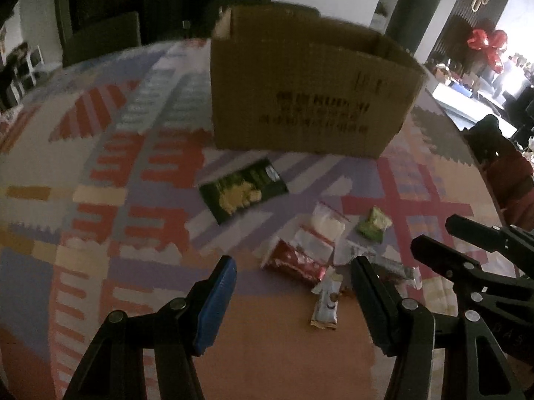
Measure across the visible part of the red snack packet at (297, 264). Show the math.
Real size ≈ 5.6 cm
Edge pixels: (268, 251), (323, 275)
Size in pixels = √((323 − 268)² + (275 − 251)²) = 60 px
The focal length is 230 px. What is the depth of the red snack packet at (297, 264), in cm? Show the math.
Distance from the camera = focal length × real size / size in pixels = 230 × 5.6 / 60 = 21.5 cm
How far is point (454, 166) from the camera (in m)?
0.364
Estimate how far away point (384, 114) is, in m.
0.241
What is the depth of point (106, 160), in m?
0.234
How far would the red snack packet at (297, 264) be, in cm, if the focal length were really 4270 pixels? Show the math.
Distance from the camera = focal length × real size / size in pixels = 4270 × 5.6 / 60 = 398.5 cm
